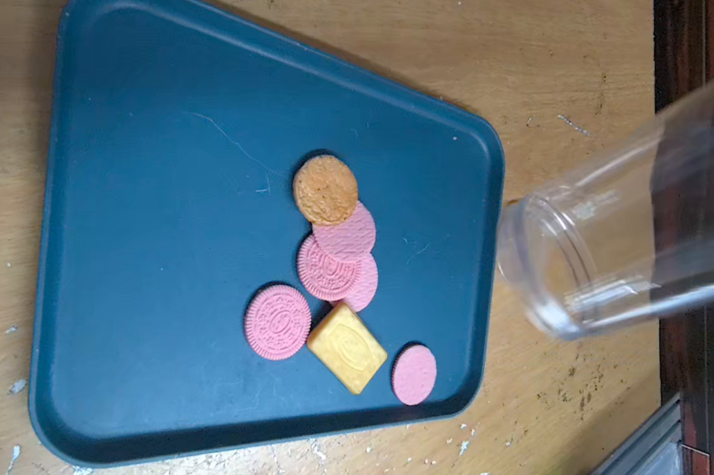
Query: Tell me how wide the pink disc seen at (275, 319) is. Roughly is fine.
Result: About 0.04 m across.
Query: Which of the tan round seen at (326, 184) and the blue tray seen at (194, 105) is at the front, depth-wise?
Result: The blue tray is closer.
Query: Camera distance of the pink disc seen at (275, 319)? Roughly is fine.
Result: 0.26 m.
